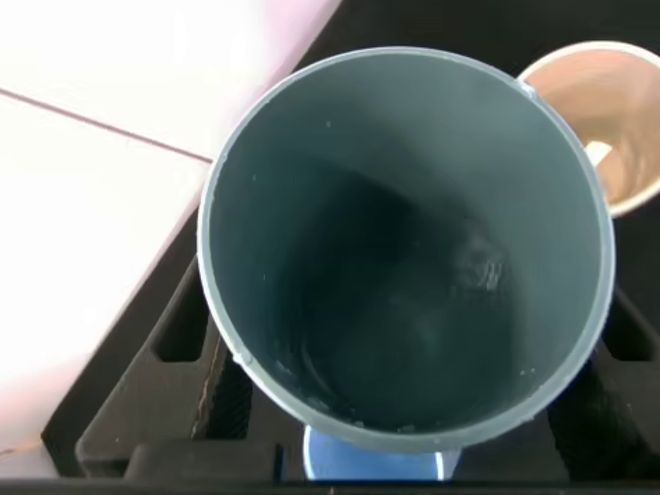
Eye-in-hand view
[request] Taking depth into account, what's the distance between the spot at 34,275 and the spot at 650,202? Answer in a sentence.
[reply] A string stretched from the spot at 34,275 to the spot at 650,202 would measure 47.3 centimetres.
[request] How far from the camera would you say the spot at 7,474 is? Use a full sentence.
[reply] The camera's distance to the spot at 7,474 comes out to 49.8 centimetres.
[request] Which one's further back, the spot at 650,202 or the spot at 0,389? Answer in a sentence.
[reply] Between the spot at 650,202 and the spot at 0,389, the more distant from the lens is the spot at 0,389.
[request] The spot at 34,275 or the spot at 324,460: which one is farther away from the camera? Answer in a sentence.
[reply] Of the spot at 34,275 and the spot at 324,460, the one sitting further away is the spot at 34,275.
